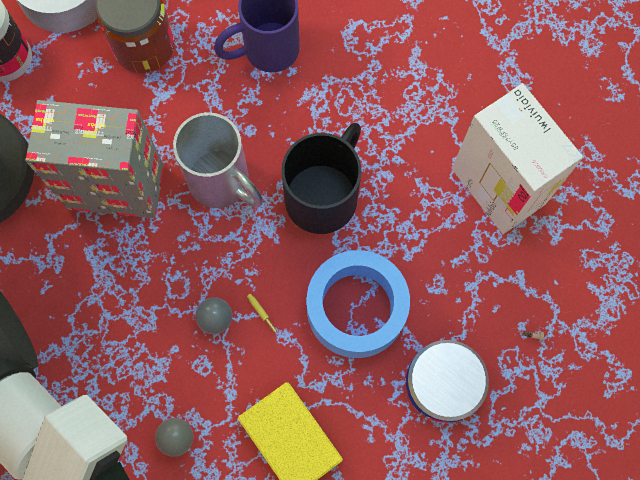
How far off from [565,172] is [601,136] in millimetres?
190

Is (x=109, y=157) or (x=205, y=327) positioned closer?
(x=109, y=157)

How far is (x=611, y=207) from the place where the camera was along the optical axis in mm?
1079

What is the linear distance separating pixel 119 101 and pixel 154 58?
6.8 centimetres

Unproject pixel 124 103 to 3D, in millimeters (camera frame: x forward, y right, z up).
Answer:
(1109, -229, 160)

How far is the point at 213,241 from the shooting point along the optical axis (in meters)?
1.067

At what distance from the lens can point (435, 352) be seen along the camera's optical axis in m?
1.001

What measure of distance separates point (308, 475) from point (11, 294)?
1.260 feet

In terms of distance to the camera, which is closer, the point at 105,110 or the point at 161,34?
the point at 105,110

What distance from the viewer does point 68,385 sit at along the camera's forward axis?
3.364ft

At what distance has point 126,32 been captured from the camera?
40.20 inches

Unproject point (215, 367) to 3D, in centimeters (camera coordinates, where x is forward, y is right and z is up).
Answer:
(103.1, -11.4, -13.9)

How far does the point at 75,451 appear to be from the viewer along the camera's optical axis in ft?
2.637

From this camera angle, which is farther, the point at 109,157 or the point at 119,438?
the point at 109,157

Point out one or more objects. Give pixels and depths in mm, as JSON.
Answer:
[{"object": "ball", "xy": [174, 437], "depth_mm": 973}, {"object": "mug", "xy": [264, 44], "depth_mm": 1051}]

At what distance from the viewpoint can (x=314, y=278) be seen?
3.306 feet

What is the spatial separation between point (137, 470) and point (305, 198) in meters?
0.348

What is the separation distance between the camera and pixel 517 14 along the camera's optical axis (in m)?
1.141
